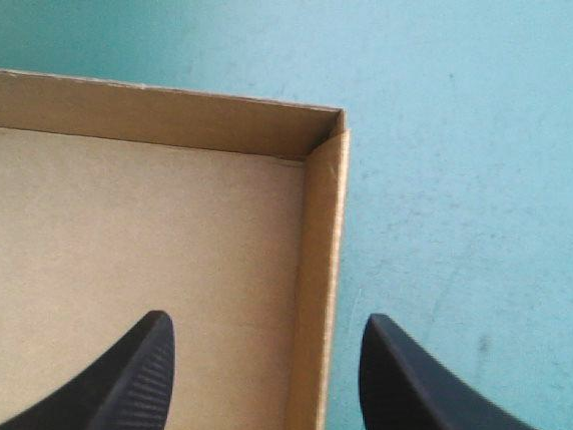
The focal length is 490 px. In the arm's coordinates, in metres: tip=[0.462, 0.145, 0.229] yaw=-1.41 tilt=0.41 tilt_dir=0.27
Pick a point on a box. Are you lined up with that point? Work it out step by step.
Box: pixel (103, 202)
Where the gripper would land: (274, 290)
Gap right in the image ≈ -0.092 m
Gap up in the image ≈ 0.044 m
Image right, in the arm's axes = (cos(yaw), sin(yaw)) = (cos(-1.41), sin(-1.41)) = (0.160, -0.987)
Image up, in the arm's axes = (-sin(yaw), cos(yaw)) = (0.987, 0.160)
Move = gap right * image right + gap up * image up = -0.092 * (0.160, -0.987) + 0.044 * (0.987, 0.160) = (0.029, 0.098) m
New position = tip + move = (0.462, 0.145) + (0.029, 0.098) = (0.491, 0.243) m
Distance to move = sqrt(0.029^2 + 0.098^2) = 0.102 m
Lined up (within 0.02 m)? 0.102 >= 0.02, so no
